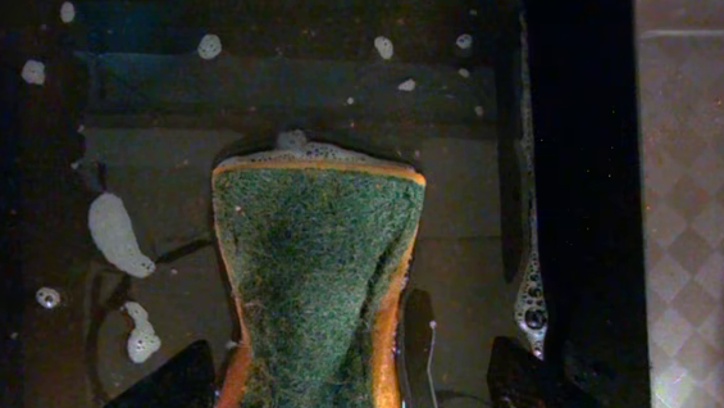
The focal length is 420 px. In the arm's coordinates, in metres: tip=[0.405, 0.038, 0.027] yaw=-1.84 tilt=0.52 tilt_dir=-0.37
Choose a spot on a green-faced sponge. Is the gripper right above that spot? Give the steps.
Green-faced sponge: pixel (315, 279)
Going straight down, the gripper lands at: (349, 356)
Gap right in the image ≈ -0.008 m
Gap up in the image ≈ 0.018 m
Image right, in the arm's axes = (cos(yaw), sin(yaw)) = (cos(-1.84), sin(-1.84)) = (-0.266, -0.964)
Image up, in the arm's axes = (-sin(yaw), cos(yaw)) = (0.964, -0.266)
Move = gap right * image right + gap up * image up = -0.008 * (-0.266, -0.964) + 0.018 * (0.964, -0.266) = (0.019, 0.003) m
Goal = tip + move = (0.405, 0.038) + (0.019, 0.003) = (0.424, 0.041) m
Distance to move = sqrt(0.019^2 + 0.003^2) = 0.019 m
Lined up (within 0.02 m)? 0.019 < 0.02, so yes
